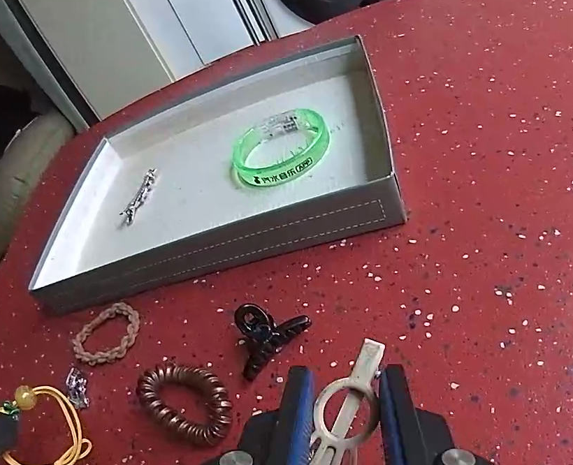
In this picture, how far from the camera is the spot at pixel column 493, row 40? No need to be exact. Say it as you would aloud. thirty-four centimetres
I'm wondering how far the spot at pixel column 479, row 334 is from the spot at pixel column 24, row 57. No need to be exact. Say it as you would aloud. one hundred twenty-nine centimetres
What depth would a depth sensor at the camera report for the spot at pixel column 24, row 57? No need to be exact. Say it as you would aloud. ninety-nine centimetres
